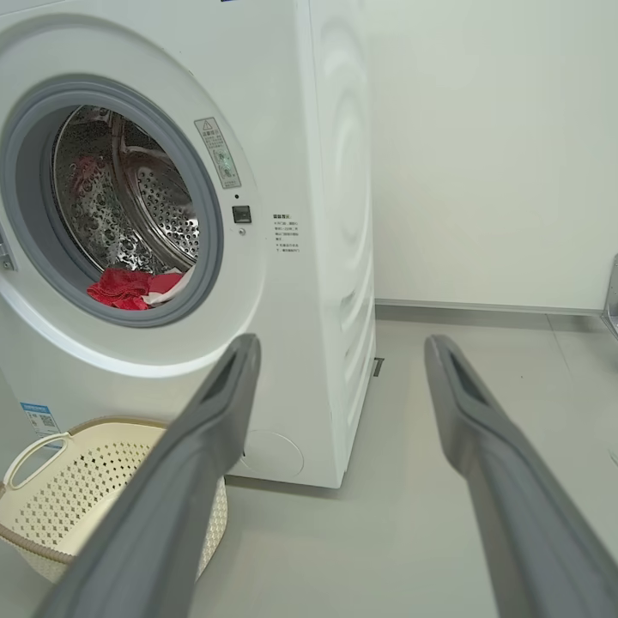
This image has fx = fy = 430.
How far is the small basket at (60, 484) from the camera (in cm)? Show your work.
Real size ≈ 22.3 cm
Opposite edges: (14, 548), (110, 417)
Size in pixels = √((110 − 14)² + (548 − 417)²) = 162 px
Depth = focal length × real size / size in pixels = 430 × 22.3 / 162 = 59.2 cm
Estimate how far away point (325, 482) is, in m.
0.673
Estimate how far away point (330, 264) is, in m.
0.528
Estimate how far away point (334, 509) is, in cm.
67.1
